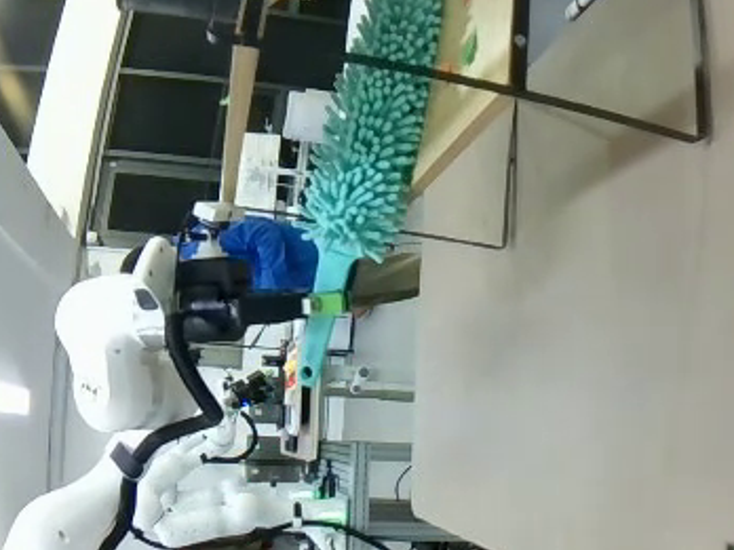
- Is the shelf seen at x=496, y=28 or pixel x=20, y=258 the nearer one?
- It's the shelf seen at x=496, y=28.
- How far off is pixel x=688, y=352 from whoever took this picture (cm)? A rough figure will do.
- Depth: 52 cm.
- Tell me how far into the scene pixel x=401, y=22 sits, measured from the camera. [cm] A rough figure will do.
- About 71 cm.
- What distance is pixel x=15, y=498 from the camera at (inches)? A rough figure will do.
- Roughly 169 in.
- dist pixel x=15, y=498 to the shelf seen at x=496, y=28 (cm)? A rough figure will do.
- Approximately 467 cm.
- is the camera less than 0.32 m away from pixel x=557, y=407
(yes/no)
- no
